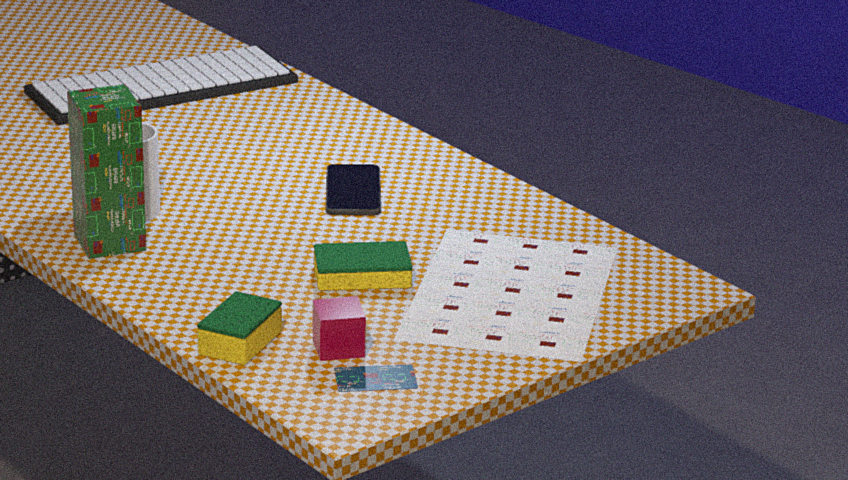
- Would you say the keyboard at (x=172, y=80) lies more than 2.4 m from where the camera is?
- yes
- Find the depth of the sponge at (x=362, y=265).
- I'd say 2.7 m.
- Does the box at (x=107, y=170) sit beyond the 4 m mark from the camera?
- no
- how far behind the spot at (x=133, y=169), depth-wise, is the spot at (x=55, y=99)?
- It's 0.4 m deeper.
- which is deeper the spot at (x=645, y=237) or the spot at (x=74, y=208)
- The spot at (x=645, y=237) sits farther back.
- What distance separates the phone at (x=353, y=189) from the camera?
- It's about 2.9 m away.
